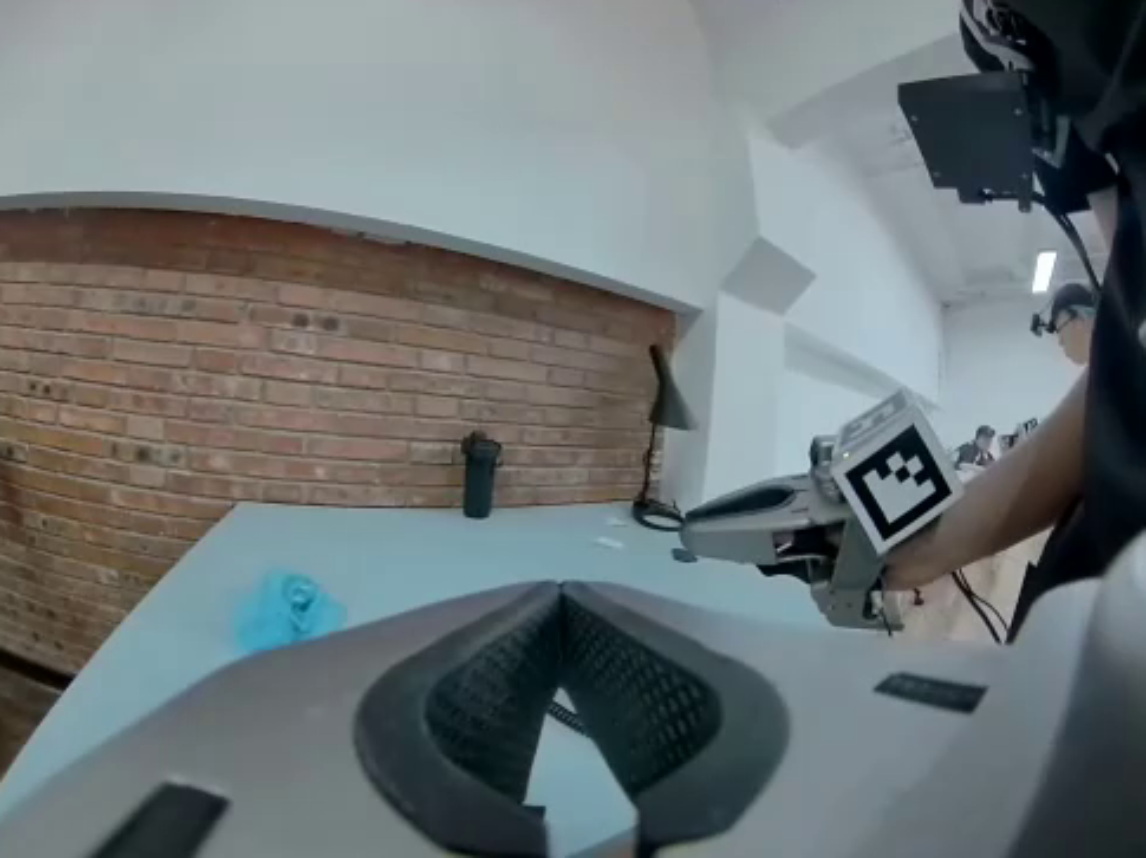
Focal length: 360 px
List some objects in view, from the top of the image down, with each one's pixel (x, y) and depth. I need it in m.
1. black desk lamp: [669, 410]; 0.950 m
2. blue plastic bag: [284, 608]; 0.326 m

